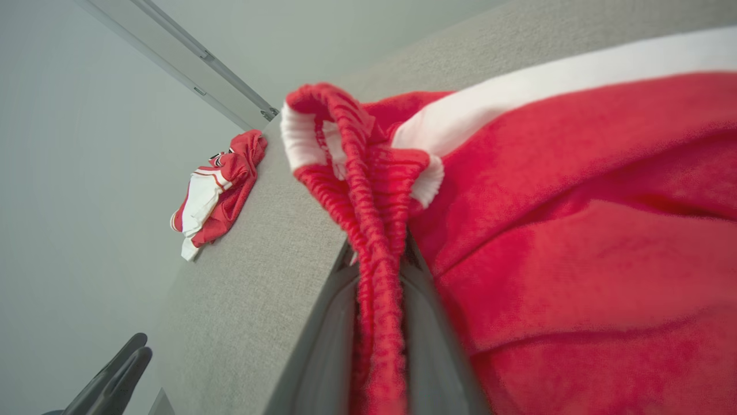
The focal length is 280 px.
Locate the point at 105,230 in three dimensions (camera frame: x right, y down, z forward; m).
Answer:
(-0.750, 0.068, 0.790)

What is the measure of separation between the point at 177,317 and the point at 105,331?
2.300 feet

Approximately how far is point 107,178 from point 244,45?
561 mm

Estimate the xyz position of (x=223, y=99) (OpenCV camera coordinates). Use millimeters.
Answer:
(-517, -387, 1015)

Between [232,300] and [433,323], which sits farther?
[232,300]

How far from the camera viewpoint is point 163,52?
2.938ft

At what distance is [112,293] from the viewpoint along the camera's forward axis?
31.46 inches

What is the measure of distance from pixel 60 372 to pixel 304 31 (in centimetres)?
107.1

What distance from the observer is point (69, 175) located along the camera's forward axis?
2.352ft

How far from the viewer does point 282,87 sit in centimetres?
97.0

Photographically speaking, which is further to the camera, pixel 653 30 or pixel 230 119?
pixel 230 119

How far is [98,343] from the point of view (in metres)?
0.78

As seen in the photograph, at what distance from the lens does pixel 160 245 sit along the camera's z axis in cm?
87.8

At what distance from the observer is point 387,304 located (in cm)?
7.1

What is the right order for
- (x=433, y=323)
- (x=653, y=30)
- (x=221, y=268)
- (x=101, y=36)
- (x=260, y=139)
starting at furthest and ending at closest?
(x=101, y=36) > (x=260, y=139) > (x=221, y=268) > (x=653, y=30) > (x=433, y=323)

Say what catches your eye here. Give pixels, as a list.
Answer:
- elastic waistband (368,191)

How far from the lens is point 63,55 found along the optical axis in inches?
27.78

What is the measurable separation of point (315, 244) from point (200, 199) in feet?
0.85
